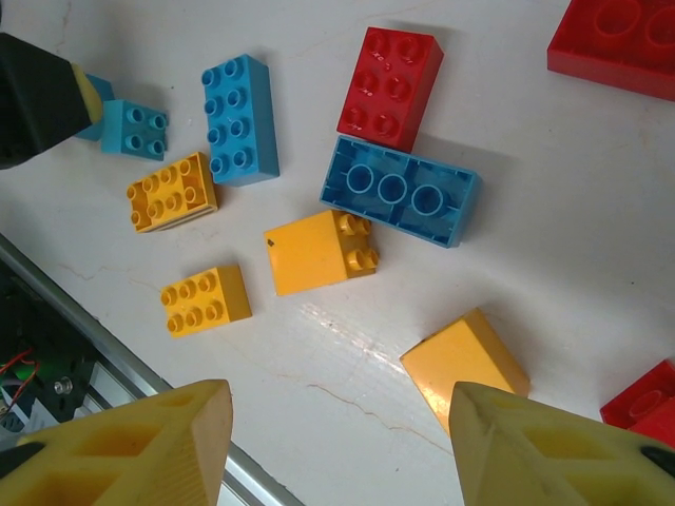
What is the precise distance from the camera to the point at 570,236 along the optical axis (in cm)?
16.5

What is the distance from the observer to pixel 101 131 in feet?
0.840

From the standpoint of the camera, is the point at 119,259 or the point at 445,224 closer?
the point at 445,224

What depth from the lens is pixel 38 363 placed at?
12.96 inches

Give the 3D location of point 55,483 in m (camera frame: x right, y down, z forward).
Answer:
(-0.040, 0.033, 0.059)

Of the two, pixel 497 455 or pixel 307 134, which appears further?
pixel 307 134

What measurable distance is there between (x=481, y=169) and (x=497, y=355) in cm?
7.9

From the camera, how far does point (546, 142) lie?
0.168 metres

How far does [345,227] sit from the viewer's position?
0.591 feet

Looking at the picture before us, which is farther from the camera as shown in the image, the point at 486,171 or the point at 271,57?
the point at 271,57

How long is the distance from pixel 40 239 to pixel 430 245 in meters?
0.328

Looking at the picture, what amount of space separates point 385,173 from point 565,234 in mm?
78

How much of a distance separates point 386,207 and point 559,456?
12.5 cm

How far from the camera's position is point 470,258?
0.602 feet

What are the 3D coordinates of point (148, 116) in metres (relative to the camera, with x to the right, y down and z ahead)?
(-0.117, -0.085, 0.257)

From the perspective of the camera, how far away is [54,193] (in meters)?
0.333

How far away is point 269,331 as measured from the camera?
235 mm

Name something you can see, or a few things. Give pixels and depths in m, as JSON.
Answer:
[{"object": "orange lego", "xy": [464, 364], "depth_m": 0.155}]
